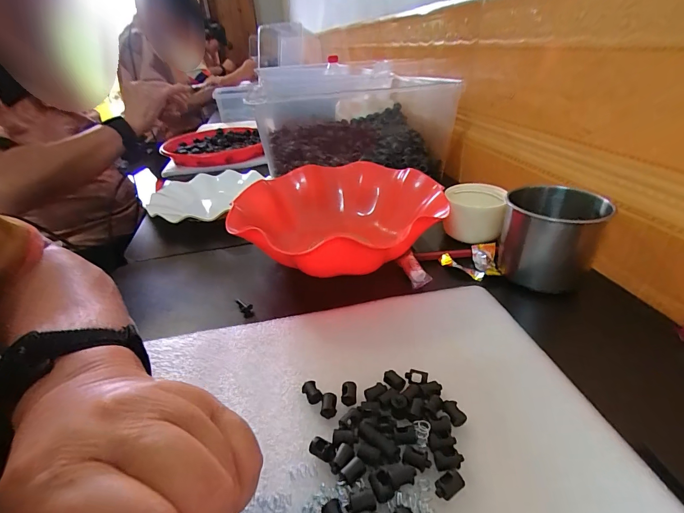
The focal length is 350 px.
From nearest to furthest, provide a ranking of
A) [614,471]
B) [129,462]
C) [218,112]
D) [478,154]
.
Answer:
1. [129,462]
2. [614,471]
3. [478,154]
4. [218,112]

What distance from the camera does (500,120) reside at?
0.457 meters

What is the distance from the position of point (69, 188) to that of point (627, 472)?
794mm

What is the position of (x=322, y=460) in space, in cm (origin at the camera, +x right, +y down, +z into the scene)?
(-1.1, 11.3, 19.5)

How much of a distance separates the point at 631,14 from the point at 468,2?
11.99 inches

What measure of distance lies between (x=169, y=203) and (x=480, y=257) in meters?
0.455

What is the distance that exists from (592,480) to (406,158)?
44.1 centimetres

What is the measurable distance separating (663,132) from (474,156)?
0.267 m

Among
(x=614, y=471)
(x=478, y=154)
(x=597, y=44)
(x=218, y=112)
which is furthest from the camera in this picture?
(x=218, y=112)

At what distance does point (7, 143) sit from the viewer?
0.497m

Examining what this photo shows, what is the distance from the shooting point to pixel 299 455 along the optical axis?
7.90 inches

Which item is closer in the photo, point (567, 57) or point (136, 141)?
point (567, 57)

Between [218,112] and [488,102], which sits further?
[218,112]

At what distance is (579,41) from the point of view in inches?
13.87

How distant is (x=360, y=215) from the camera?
0.441 metres

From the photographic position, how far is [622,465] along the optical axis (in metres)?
0.184

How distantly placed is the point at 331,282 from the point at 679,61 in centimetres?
32.0

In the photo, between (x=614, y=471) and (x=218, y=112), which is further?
(x=218, y=112)

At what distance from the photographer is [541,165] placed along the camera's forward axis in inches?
16.33

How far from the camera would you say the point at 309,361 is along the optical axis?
25.9cm

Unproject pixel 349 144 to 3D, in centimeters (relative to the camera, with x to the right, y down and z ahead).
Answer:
(1.4, -20.3, 63.8)

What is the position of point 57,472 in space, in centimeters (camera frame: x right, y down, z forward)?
(-8.0, 6.1, 9.9)

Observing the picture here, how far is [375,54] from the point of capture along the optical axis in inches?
33.49
